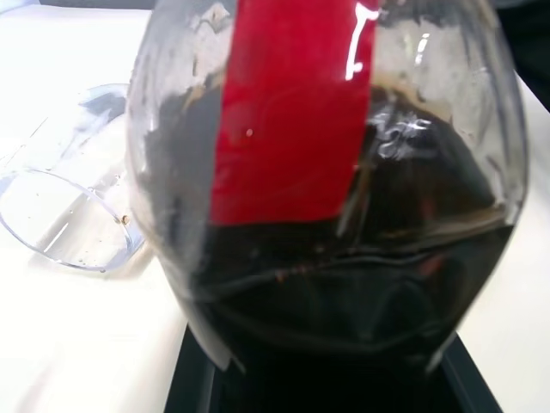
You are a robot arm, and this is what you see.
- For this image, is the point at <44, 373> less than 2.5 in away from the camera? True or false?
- false
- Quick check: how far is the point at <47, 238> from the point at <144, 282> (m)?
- My estimate is 0.064 m.
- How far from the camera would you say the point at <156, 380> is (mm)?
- The camera is 120 mm from the point at <156, 380>.
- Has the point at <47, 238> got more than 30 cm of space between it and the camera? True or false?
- false
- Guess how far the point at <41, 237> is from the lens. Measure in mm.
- Roughly 174 mm from the viewpoint.
